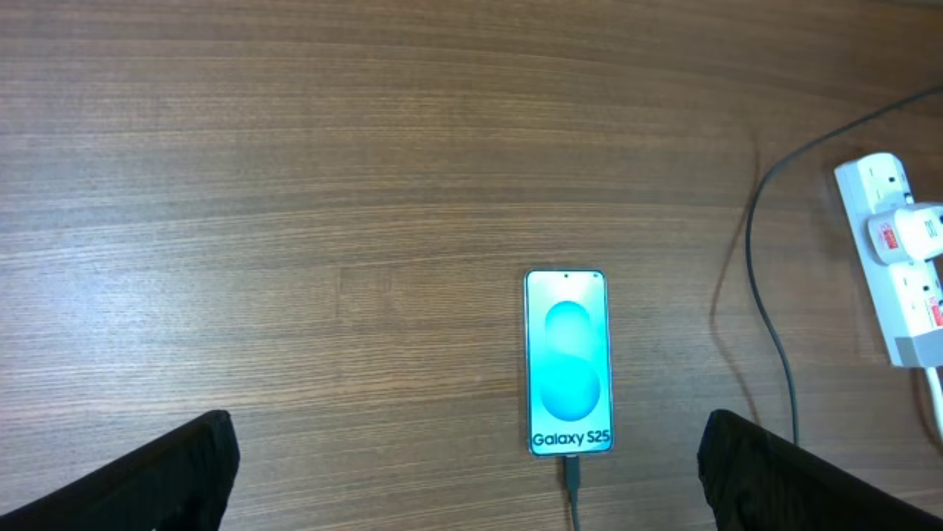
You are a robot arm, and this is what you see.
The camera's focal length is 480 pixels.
Is the separation between the phone seen at <565, 294> and the tool tip below 500 millimeters? Yes.
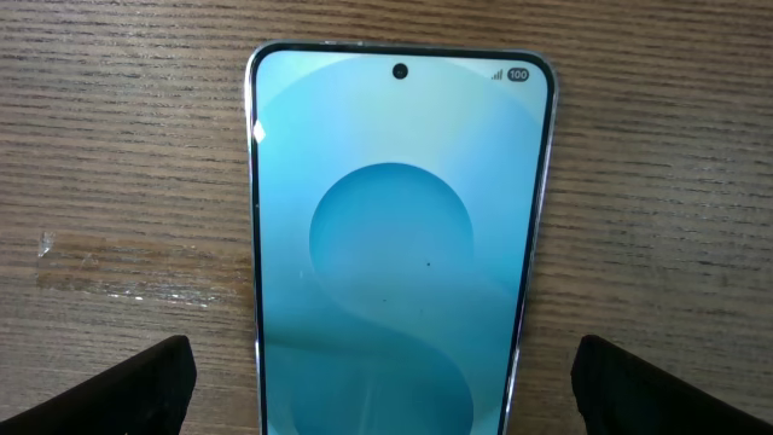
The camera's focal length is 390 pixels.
Is the separation between the phone seen at <401, 131> and the tool tip below 100 millimeters? Yes.
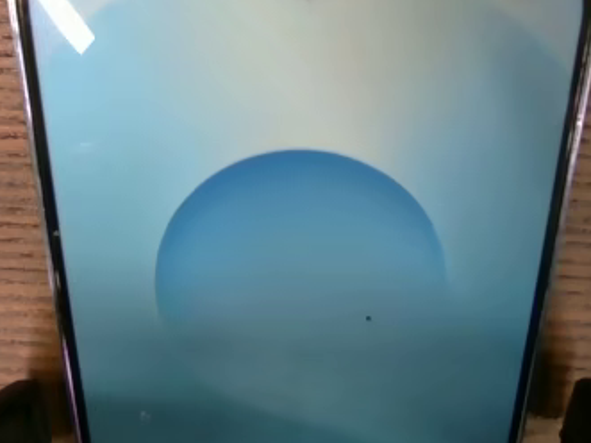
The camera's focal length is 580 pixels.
Is the separation between the phone seen at <306, 88> and the tool tip below 30 millimeters? No.
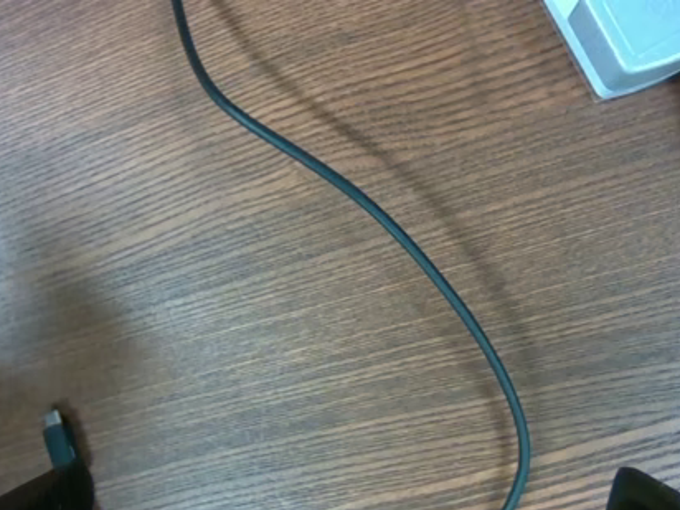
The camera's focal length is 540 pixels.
Is the separation between the charger seen at <639, 40> and the tool tip below 70 millimeters? No.
